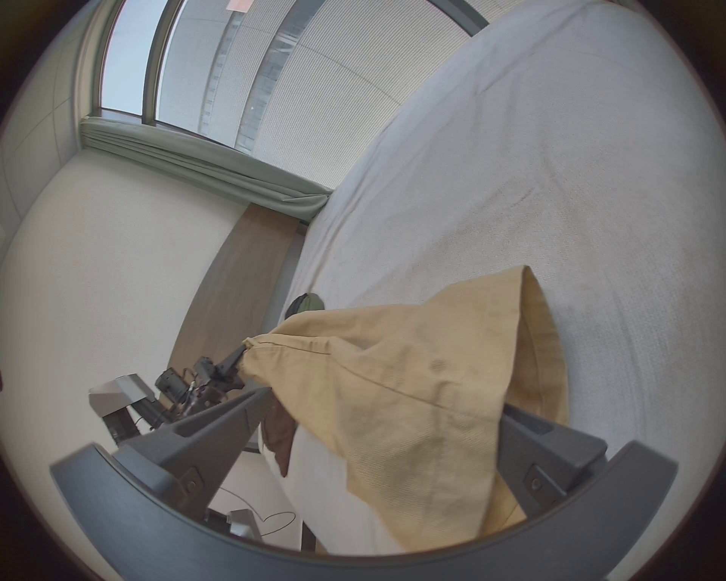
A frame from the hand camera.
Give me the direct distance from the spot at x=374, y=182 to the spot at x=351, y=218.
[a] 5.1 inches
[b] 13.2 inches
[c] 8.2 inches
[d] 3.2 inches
[a]
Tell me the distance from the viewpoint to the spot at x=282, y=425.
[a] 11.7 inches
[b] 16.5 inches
[b]
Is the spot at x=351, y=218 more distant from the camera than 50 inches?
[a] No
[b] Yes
[a]
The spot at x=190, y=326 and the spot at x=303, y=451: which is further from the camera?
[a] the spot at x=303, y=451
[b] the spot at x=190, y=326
[b]
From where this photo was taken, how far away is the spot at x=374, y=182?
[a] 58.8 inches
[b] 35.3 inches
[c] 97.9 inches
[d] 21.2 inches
[d]
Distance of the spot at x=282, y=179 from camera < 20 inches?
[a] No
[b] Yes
[a]
